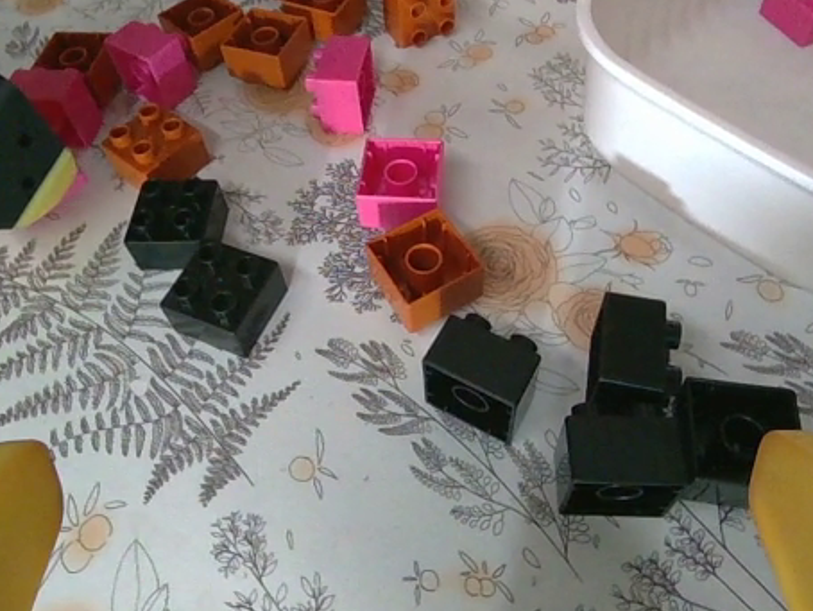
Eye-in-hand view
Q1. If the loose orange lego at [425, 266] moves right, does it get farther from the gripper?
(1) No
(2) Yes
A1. (2)

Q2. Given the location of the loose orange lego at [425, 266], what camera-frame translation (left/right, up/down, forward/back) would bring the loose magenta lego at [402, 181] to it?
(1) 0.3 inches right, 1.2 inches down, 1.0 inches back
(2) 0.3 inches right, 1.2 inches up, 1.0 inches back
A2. (1)

